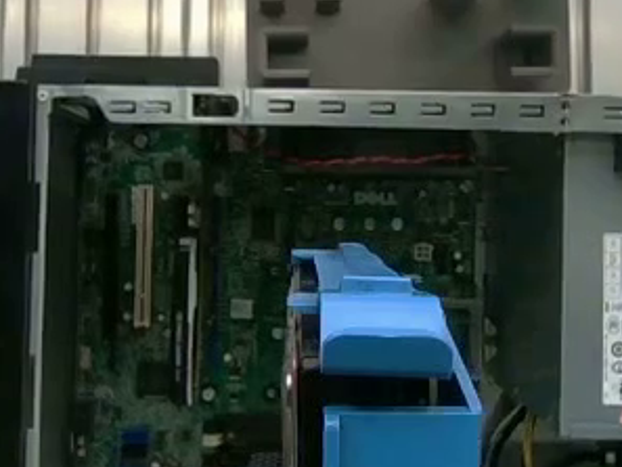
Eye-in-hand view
**The spot at pixel (200, 204) or the spot at pixel (579, 401), which one's closer?**
the spot at pixel (579, 401)

**Which of the spot at pixel (91, 212) and the spot at pixel (382, 97) is the camera farther from?**
the spot at pixel (91, 212)

**The spot at pixel (371, 290) or the spot at pixel (122, 398), which one's closer?**
the spot at pixel (371, 290)

**distance camera the spot at pixel (82, 273)
(Unit: cm)**
roughly 51.4 cm

**How far from the spot at pixel (579, 401) is the spot at pixel (122, 398) (cm)?**
roughly 27.3 cm

